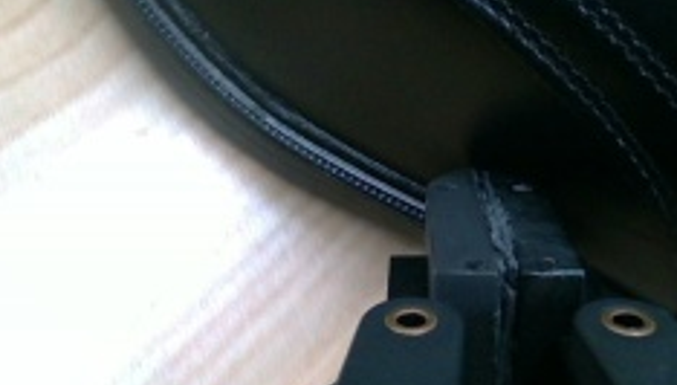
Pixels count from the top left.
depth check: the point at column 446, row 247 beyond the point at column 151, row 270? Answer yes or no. no
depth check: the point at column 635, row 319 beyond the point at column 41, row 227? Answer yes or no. no
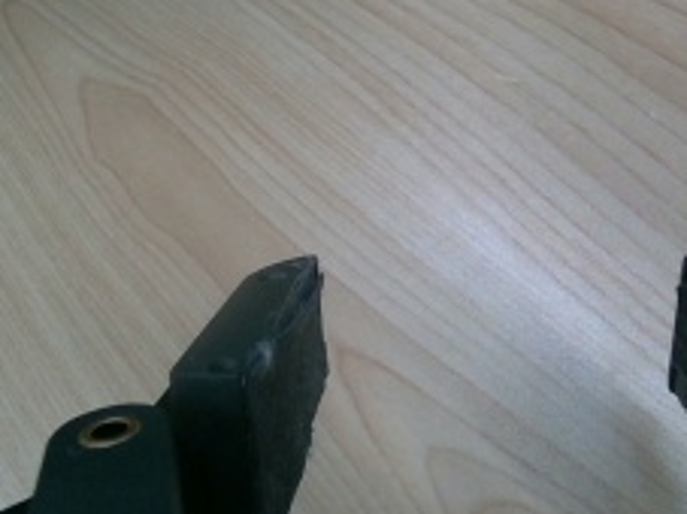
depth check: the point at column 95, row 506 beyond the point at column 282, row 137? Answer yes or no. no
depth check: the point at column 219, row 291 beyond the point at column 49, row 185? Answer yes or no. no
